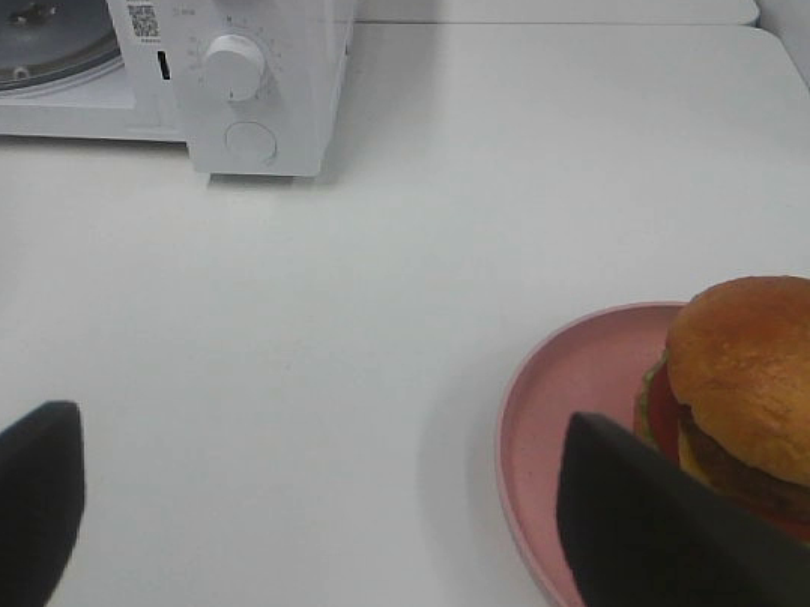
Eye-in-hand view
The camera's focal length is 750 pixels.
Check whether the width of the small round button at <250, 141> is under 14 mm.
no
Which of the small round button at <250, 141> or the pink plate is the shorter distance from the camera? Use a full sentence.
In this photo, of the small round button at <250, 141> and the pink plate, the one closer to the camera is the pink plate.
